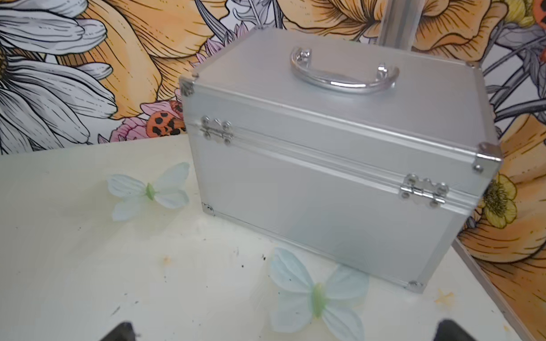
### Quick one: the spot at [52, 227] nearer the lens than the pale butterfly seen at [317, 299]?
No

